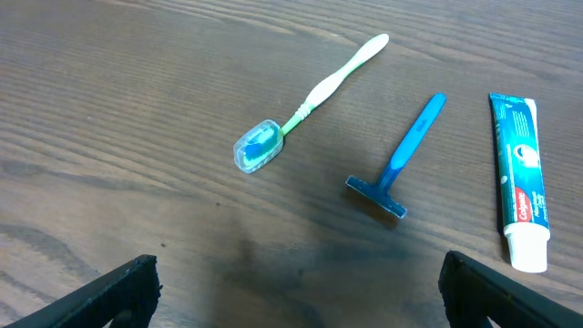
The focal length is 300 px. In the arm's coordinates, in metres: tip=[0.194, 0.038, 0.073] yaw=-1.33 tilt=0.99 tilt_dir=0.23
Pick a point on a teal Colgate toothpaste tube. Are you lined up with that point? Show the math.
Teal Colgate toothpaste tube: at (526, 232)
Spot straight below the gripper: (288, 300)
Error right in the image ≈ 0.137 m
Error up in the image ≈ 0.034 m
Image right, in the arm's axes = (cos(yaw), sin(yaw)) = (cos(-1.33), sin(-1.33)) = (0.238, -0.971)
Image up, in the arm's axes = (-sin(yaw), cos(yaw)) = (0.971, 0.238)
Move = error right × image right + error up × image up = 0.137 × (0.238, -0.971) + 0.034 × (0.971, 0.238) = (0.066, -0.125) m
Goal = tip + move = (0.194, 0.038) + (0.066, -0.125) = (0.260, -0.087) m
Length of the move = √(0.066² + (-0.125)²) = 0.141 m
Lined up (within 0.02 m)? 0.141 ≥ 0.02, so no
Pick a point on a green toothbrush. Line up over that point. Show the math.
Green toothbrush: at (258, 146)
Spot straight below the gripper: (288, 300)
Error right in the image ≈ -0.022 m
Error up in the image ≈ 0.091 m
Image right, in the arm's axes = (cos(yaw), sin(yaw)) = (cos(-1.33), sin(-1.33)) = (0.238, -0.971)
Image up, in the arm's axes = (-sin(yaw), cos(yaw)) = (0.971, 0.238)
Move = error right × image right + error up × image up = -0.022 × (0.238, -0.971) + 0.091 × (0.971, 0.238) = (0.083, 0.043) m
Goal = tip + move = (0.194, 0.038) + (0.083, 0.043) = (0.277, 0.081) m
Length of the move = √(0.083² + 0.043²) = 0.093 m
Lined up before the move (within 0.02 m)? 0.093 ≥ 0.02, so no
